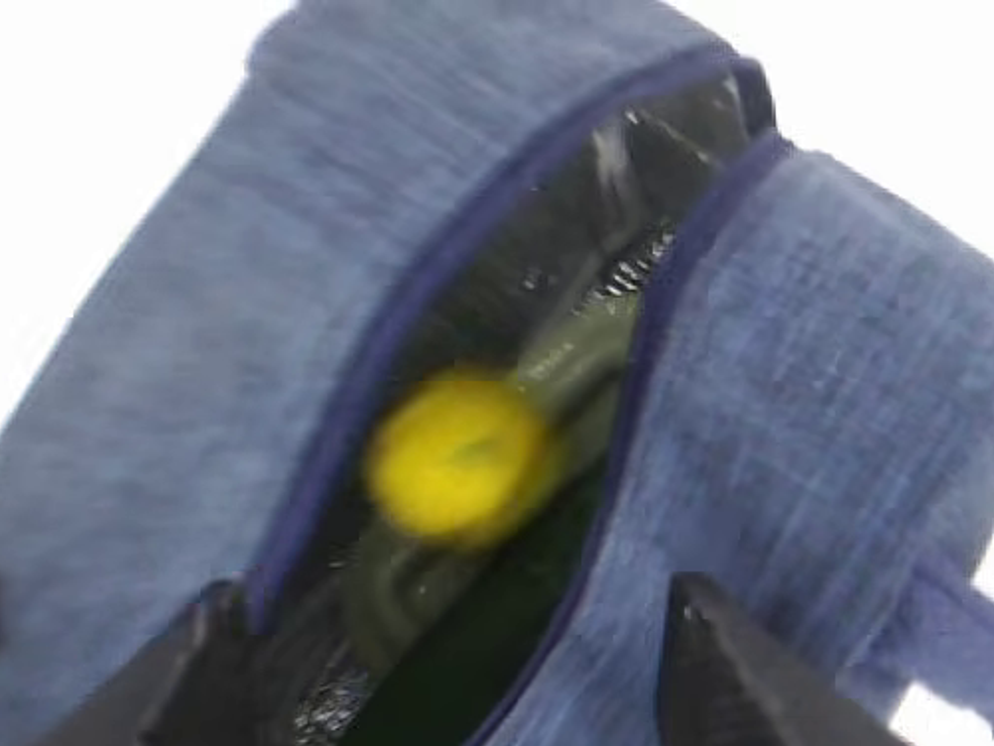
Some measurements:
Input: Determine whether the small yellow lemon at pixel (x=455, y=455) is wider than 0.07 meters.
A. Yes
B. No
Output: B
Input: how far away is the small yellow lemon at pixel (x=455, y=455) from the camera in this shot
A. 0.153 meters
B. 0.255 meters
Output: A
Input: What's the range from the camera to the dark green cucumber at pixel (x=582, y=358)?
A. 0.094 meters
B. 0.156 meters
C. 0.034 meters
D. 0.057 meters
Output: B
